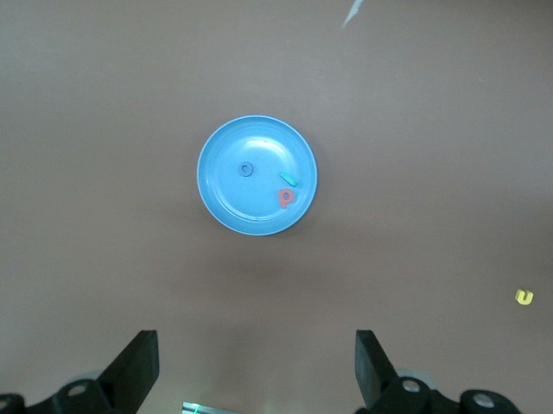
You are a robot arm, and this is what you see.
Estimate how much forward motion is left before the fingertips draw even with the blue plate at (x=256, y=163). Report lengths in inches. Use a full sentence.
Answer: In the gripper's forward direction, the gap from the tips to the blue plate at (x=256, y=163) measures 16.2 in.
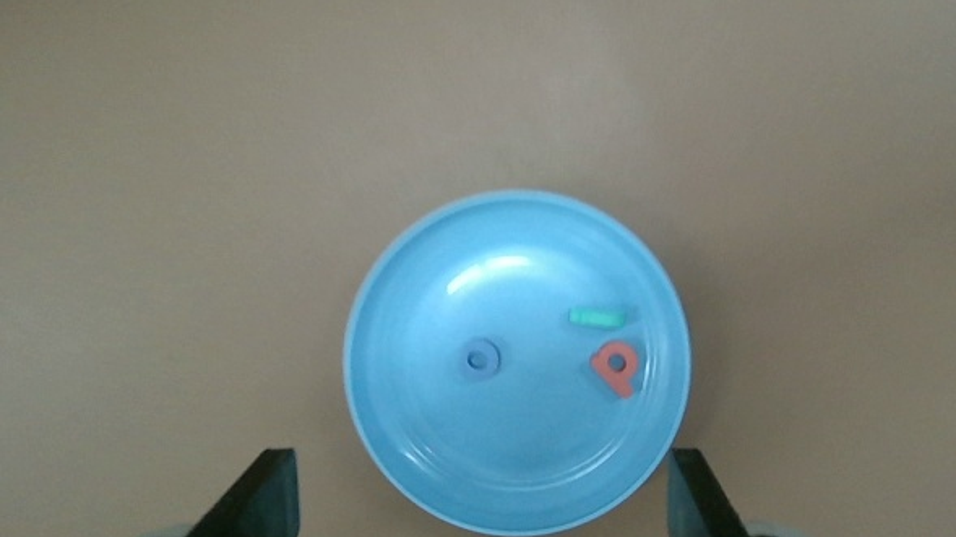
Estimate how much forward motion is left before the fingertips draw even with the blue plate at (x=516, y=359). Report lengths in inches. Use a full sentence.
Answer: In the gripper's forward direction, the gap from the tips to the blue plate at (x=516, y=359) measures 8.4 in.
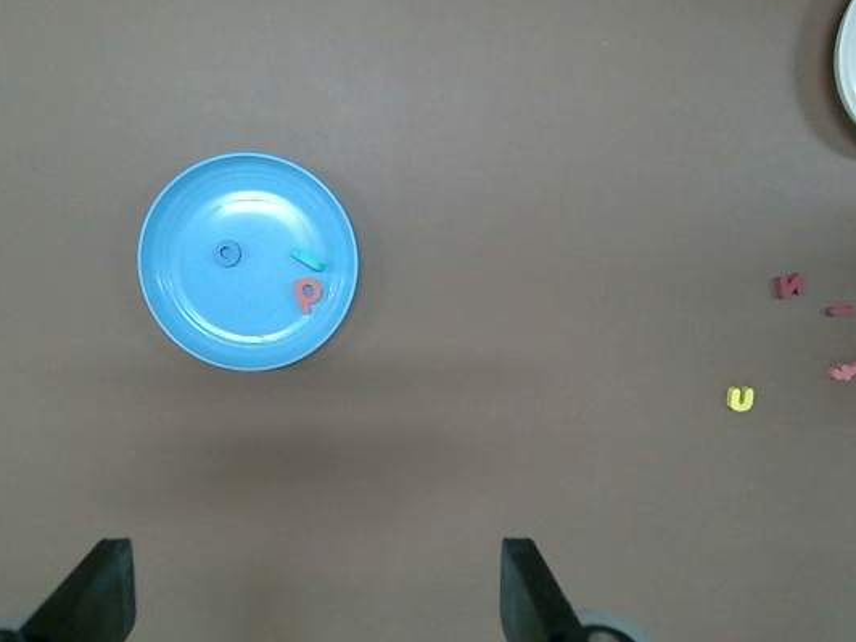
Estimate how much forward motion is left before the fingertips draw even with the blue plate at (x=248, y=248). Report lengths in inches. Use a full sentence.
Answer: In the gripper's forward direction, the gap from the tips to the blue plate at (x=248, y=248) measures 16.8 in.
